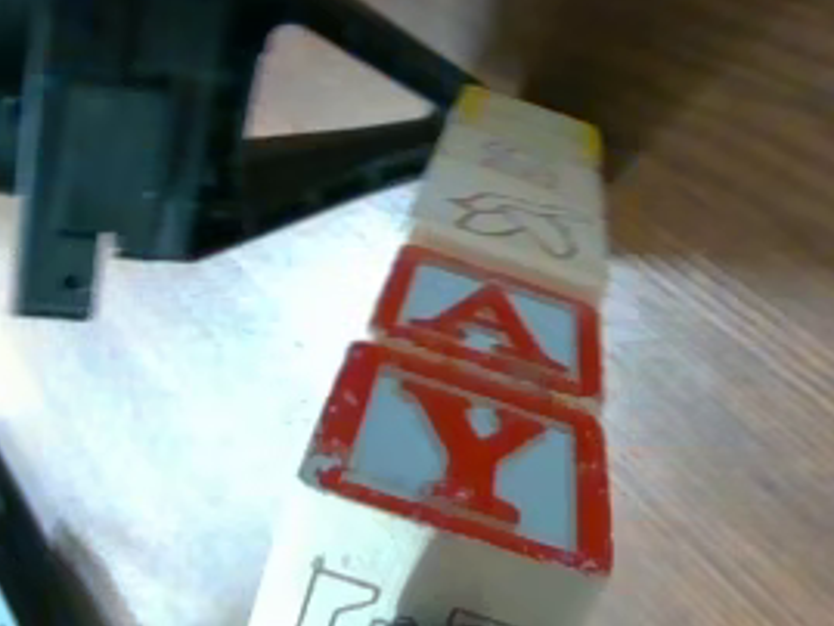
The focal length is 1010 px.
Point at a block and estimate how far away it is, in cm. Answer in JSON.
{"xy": [451, 528], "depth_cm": 9.4}
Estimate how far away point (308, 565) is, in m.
0.096
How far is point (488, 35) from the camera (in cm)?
24.4
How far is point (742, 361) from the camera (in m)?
0.200
